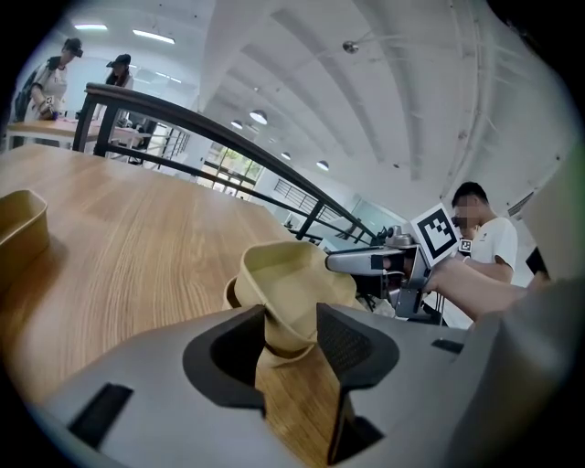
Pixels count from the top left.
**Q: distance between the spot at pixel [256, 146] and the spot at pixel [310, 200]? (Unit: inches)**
Looks like 265.7 inches.

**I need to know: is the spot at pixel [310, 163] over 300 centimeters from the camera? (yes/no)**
Yes.

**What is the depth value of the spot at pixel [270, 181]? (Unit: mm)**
Somewhere near 8025 millimeters.

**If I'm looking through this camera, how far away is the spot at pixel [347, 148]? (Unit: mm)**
4906 millimeters, roughly.

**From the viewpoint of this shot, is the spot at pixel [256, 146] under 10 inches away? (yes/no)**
No.

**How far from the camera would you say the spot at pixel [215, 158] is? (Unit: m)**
The depth is 6.280 meters.

